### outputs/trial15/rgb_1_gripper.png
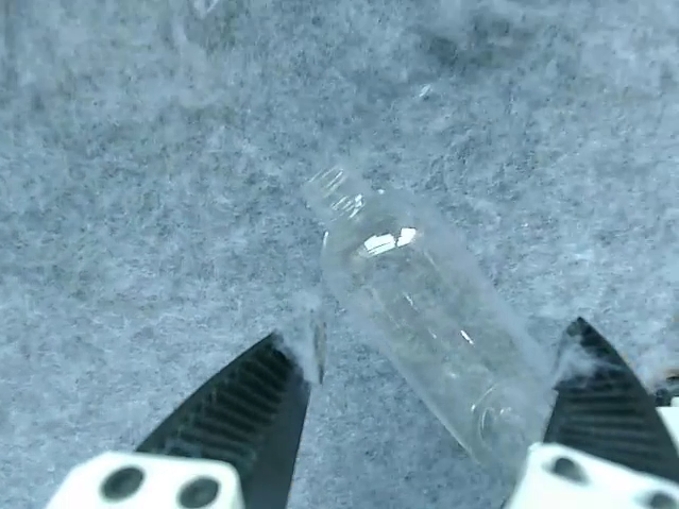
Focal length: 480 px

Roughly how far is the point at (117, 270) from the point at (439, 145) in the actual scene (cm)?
Approximately 12.0 centimetres.
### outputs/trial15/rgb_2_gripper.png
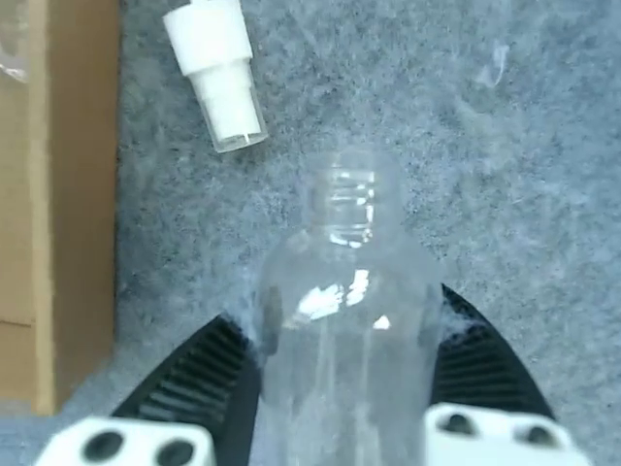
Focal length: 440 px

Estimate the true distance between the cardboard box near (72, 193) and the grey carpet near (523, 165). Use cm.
Approximately 14.3 centimetres.
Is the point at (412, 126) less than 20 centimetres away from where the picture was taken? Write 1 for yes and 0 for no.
1
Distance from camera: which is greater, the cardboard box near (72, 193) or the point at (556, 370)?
The point at (556, 370).
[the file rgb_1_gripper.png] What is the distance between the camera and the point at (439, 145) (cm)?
Approximately 16.4 centimetres.
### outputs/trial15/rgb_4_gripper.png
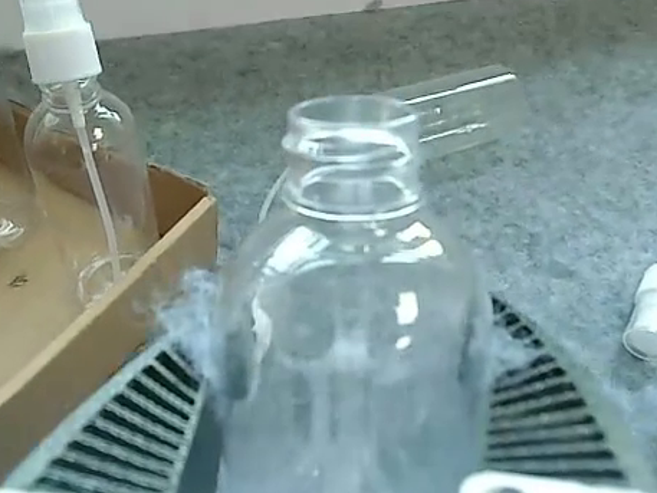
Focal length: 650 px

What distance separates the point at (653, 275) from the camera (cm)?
Approximately 31.8 centimetres.
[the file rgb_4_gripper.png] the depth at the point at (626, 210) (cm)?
Approximately 35.9 centimetres.
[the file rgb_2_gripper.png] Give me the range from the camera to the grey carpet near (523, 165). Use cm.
Approximately 14.6 centimetres.
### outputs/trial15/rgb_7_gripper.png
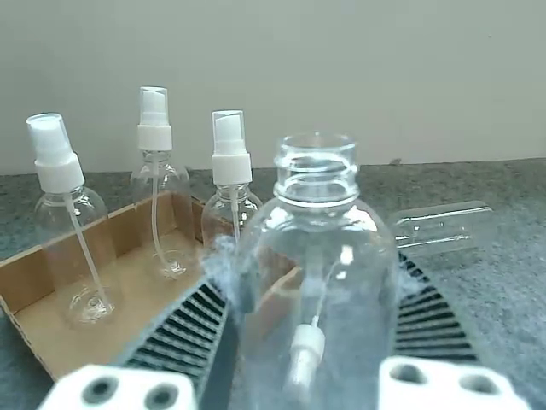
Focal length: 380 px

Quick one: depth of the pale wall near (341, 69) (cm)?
Approximately 42.9 centimetres.
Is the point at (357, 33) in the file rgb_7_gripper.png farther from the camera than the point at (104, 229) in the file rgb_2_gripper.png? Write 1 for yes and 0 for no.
1
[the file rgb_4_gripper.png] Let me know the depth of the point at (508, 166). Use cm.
Approximately 38.4 centimetres.
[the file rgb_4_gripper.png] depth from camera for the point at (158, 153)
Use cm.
Approximately 37.7 centimetres.
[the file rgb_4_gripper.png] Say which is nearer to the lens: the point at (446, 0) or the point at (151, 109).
The point at (151, 109).
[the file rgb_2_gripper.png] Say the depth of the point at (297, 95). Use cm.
Approximately 14.9 centimetres.
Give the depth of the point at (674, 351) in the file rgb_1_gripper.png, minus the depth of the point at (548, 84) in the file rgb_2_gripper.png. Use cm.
4.7 centimetres.
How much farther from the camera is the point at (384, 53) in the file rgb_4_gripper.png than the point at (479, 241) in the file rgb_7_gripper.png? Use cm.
11.3 centimetres.
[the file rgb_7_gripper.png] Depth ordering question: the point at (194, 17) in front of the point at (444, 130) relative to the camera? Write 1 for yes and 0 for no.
1
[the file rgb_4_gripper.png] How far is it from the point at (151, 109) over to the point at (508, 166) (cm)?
Approximately 22.4 centimetres.
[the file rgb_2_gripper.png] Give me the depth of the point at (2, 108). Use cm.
Approximately 16.2 centimetres.
